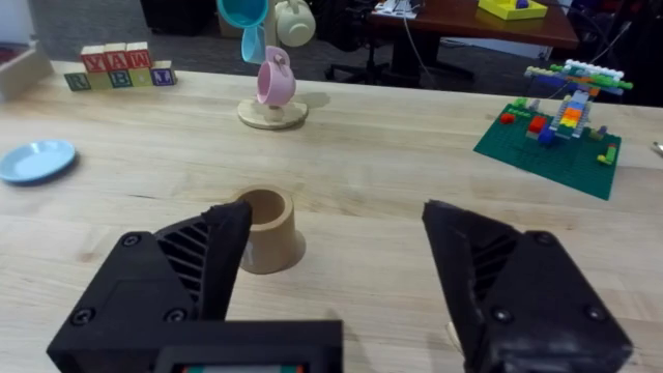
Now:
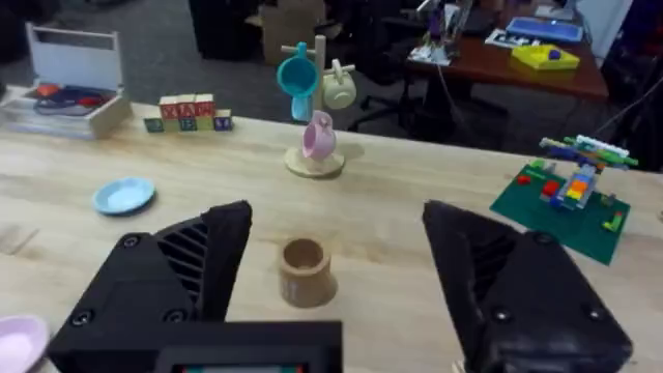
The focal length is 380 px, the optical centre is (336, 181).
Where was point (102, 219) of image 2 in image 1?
[8, 189]
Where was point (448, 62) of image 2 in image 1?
[413, 16]
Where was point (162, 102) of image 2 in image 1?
[84, 51]
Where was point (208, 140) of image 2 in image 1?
[146, 96]
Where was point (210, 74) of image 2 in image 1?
[160, 46]
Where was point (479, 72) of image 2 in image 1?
[446, 23]
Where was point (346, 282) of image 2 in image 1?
[315, 239]
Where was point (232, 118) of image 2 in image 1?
[174, 72]
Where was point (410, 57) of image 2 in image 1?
[374, 11]
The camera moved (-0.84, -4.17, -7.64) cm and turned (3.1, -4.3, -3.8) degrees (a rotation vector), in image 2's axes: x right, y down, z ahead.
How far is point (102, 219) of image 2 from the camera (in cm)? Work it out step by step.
Match in image 1: (8, 189)
Lens distortion: small
Corrected for the turn = (8, 189) rotated by (-3.1, 4.3, 3.8) degrees = (54, 189)
Parallax in x = 54 − 102 = -48 px
Pixels from centre = 54 − 336 = -282 px
Depth = (focal length × move right − pixels from centre × move ahead) / parallax = (380 × (-0.84) − (-282) × (-7.64)) / (-48) = (-319.2 − 2154.48) / (-48) = -2473.68 / (-48) = 51.5 cm
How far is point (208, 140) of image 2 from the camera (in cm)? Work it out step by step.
Match in image 1: (146, 96)
Lens distortion: small
Corrected for the turn = (146, 96) rotated by (-3.1, 4.3, 3.8) degrees = (187, 109)
Parallax in y = 109 − 140 = -31 px
Pixels from centre = 109 − 181 = -72 px
Depth = (focal length × move down − pixels from centre × move ahead) / parallax = (380 × (-4.17) − (-72) × (-7.64)) / (-31) = (-1584.6 − 550.08) / (-31) = -2134.68 / (-31) = 68.9 cm
